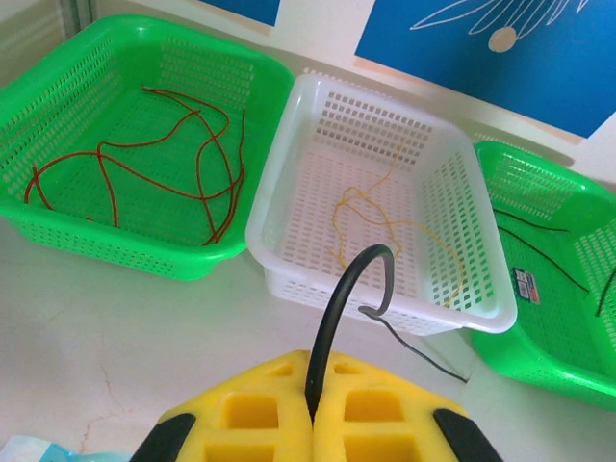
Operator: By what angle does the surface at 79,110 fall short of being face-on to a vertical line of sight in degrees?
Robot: 79
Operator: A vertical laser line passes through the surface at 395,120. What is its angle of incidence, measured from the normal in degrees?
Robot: 77
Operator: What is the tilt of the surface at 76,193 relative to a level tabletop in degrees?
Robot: 2
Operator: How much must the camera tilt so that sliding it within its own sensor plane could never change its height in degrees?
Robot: 42
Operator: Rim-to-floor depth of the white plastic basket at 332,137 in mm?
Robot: 100
